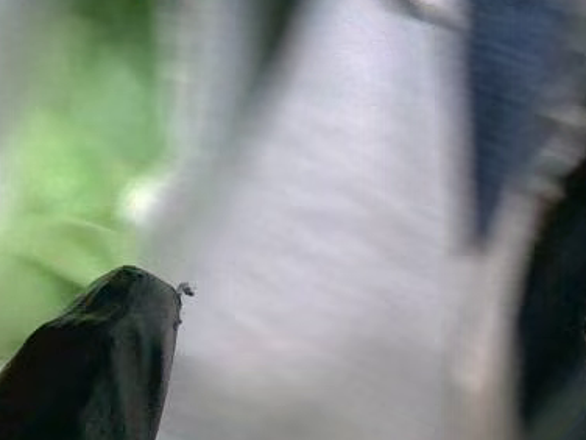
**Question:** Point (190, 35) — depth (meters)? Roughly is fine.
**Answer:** From where the picture was taken, point (190, 35) is about 0.21 meters away.

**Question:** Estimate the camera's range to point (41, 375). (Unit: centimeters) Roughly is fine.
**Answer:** Looking through the camera, point (41, 375) is about 7 centimeters away.

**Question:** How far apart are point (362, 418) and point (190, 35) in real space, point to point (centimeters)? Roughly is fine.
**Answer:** Straight-line distance, point (362, 418) to point (190, 35): 13 centimeters.

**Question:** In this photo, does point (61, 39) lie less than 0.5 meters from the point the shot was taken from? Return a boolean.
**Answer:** True

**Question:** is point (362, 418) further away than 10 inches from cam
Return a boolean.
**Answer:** False

